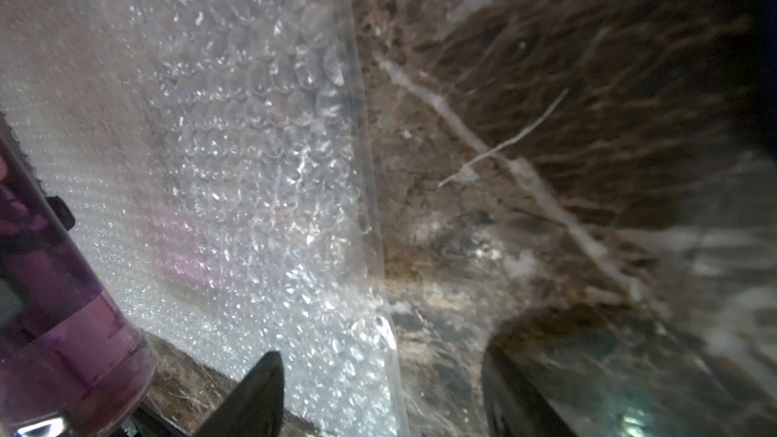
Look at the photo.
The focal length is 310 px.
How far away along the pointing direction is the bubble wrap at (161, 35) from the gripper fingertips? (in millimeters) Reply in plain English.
Ignoring sideways offset, the bubble wrap at (161, 35) is ahead of the fingertips along the tool axis by 67 millimetres.
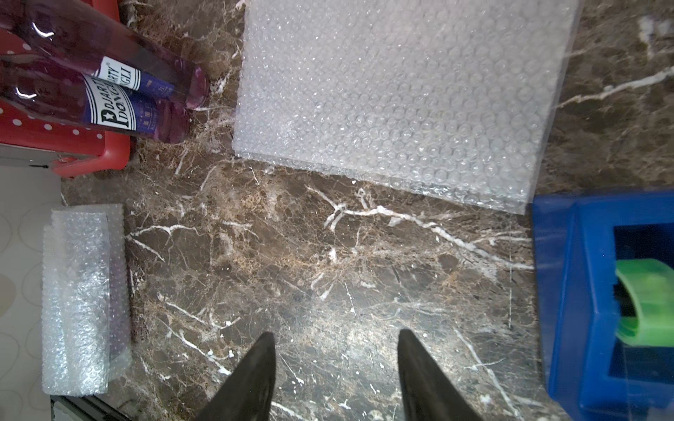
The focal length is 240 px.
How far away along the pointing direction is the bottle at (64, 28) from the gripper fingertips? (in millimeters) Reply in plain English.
Ignoring sideways offset, the bottle at (64, 28) is ahead of the fingertips along the tool axis by 168 millimetres.
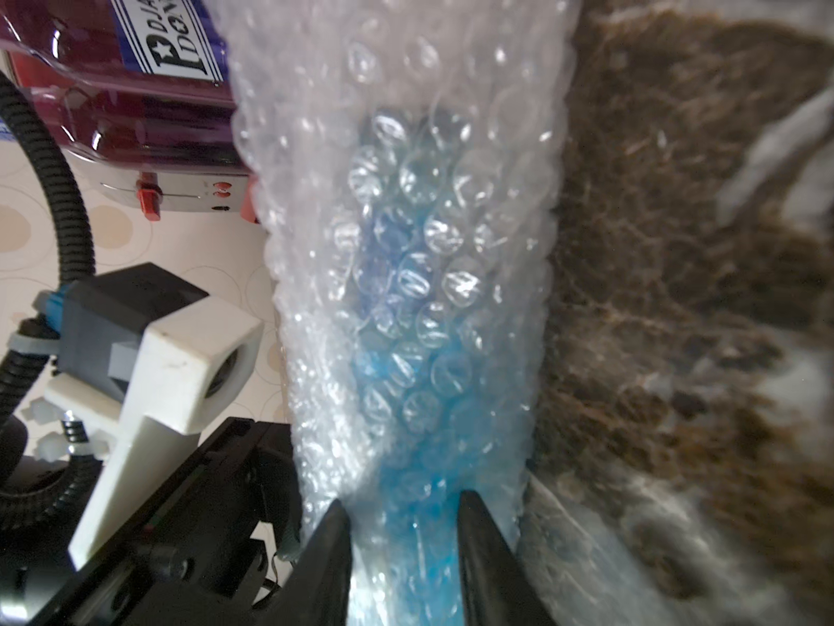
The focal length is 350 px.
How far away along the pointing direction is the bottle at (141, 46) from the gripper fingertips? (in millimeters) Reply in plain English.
Ignoring sideways offset, the bottle at (141, 46) is ahead of the fingertips along the tool axis by 153 millimetres.
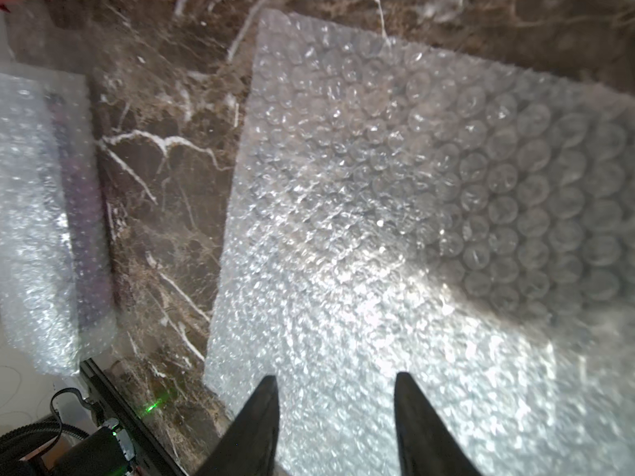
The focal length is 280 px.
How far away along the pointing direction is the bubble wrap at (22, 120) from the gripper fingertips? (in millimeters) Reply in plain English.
Ignoring sideways offset, the bubble wrap at (22, 120) is ahead of the fingertips along the tool axis by 144 millimetres.
